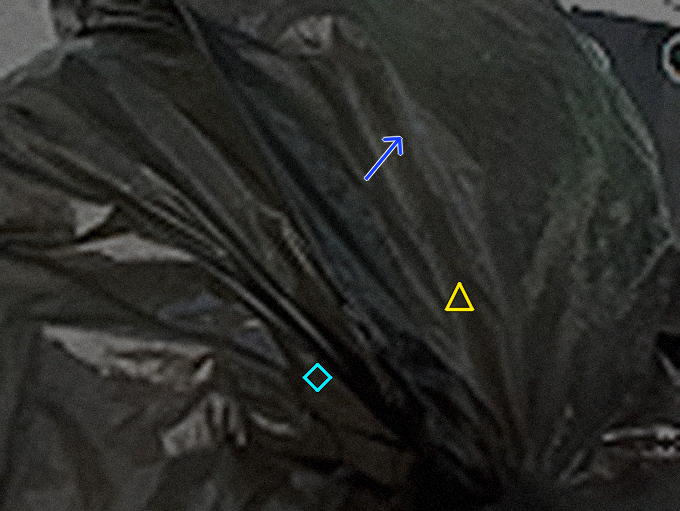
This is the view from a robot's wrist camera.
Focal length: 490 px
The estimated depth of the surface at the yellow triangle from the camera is 12.4 cm.
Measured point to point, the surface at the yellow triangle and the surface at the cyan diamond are 4.2 cm apart.
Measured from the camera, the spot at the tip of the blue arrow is 13.2 cm away.
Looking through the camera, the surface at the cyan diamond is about 12.7 cm away.
